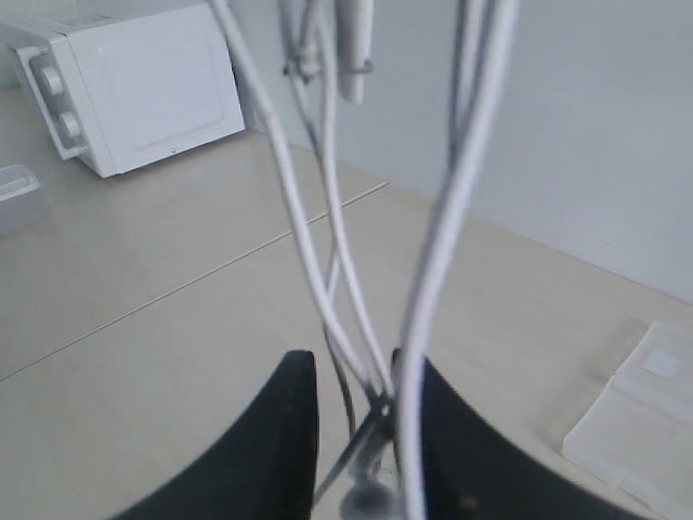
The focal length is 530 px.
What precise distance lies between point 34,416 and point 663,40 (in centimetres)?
67.9

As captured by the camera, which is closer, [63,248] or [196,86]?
[63,248]

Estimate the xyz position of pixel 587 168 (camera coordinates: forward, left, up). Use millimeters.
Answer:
(586, -264, 77)

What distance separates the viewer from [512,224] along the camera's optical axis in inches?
27.57

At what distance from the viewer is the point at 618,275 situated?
612 millimetres

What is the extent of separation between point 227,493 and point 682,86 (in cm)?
54.2

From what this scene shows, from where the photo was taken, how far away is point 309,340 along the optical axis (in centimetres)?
57.4

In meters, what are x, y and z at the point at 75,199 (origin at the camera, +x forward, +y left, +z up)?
(0.923, 0.463, 0.067)

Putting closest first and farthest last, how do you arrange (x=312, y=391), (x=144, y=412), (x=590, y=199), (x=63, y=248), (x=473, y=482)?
(x=473, y=482)
(x=312, y=391)
(x=144, y=412)
(x=590, y=199)
(x=63, y=248)

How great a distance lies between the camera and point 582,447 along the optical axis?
17.13 inches

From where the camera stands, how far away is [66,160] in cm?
107.8

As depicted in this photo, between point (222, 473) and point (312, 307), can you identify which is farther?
point (312, 307)

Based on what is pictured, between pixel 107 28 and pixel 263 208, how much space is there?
15.38 inches

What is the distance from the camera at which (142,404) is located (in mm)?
524

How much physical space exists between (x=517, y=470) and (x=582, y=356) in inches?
19.60

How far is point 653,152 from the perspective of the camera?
52.4 cm

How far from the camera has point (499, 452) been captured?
76 mm
